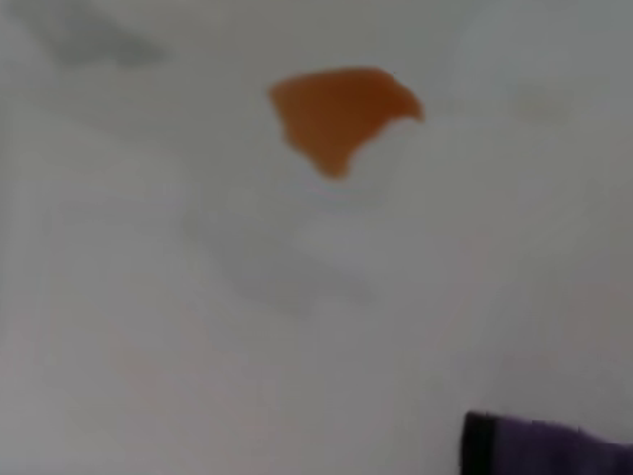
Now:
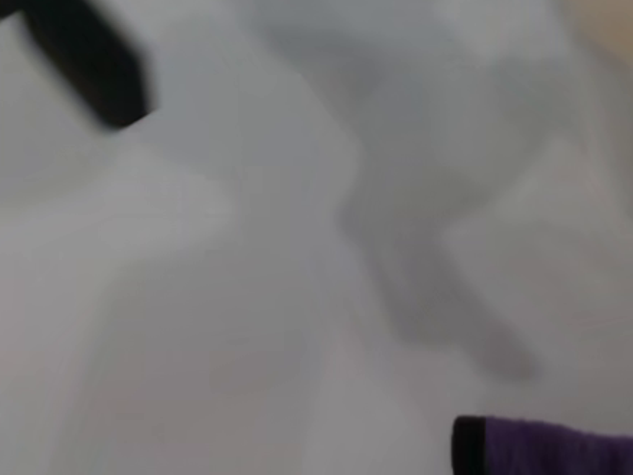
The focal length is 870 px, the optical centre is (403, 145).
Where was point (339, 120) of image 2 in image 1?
out of view
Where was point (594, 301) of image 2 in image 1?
[223, 28]
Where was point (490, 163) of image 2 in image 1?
out of view
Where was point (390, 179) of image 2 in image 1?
out of view
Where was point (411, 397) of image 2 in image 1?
[88, 123]
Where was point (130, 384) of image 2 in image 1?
out of view
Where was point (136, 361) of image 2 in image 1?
out of view
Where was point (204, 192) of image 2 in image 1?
out of view
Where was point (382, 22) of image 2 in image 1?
out of view
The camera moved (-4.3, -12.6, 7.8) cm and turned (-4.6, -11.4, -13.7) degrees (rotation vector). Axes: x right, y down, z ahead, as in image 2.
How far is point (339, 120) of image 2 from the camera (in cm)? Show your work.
Same point in image 1: out of view, so can't triangulate
Depth by eye ≈ 30.9 cm
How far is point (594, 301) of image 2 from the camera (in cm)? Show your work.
Same point in image 1: (223, 28)
Lens distortion: small
With the camera's turn undone = (223, 28) rotated by (4.6, 11.4, 13.7) degrees = (437, -60)
Shift in y = -60 − 301 = -361 px
Pixels from centre = -60 − 145 = -205 px
Depth = (focal length × move down − pixels from centre × move ahead) ÷ shift = (870 × (-12.6) − (-205) × 7.8) ÷ (-361) = (-10962 − (-1599)) ÷ (-361) = -9363 ÷ (-361) = 25.9 cm
